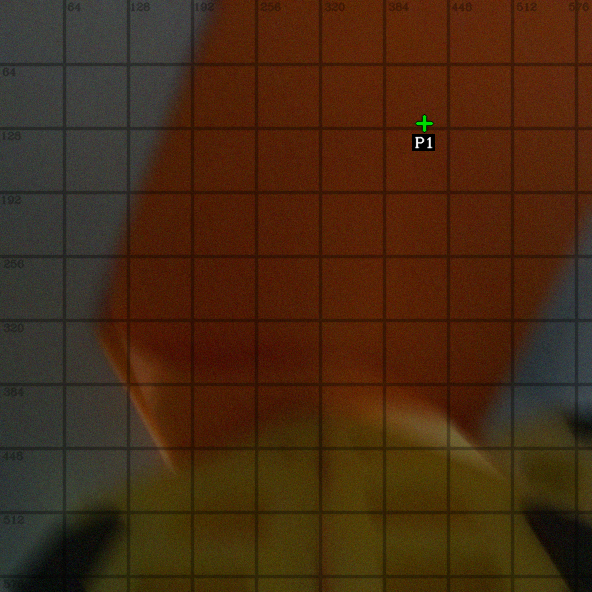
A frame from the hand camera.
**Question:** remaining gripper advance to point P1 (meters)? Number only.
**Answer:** 0.015

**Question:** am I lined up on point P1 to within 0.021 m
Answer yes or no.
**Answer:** no

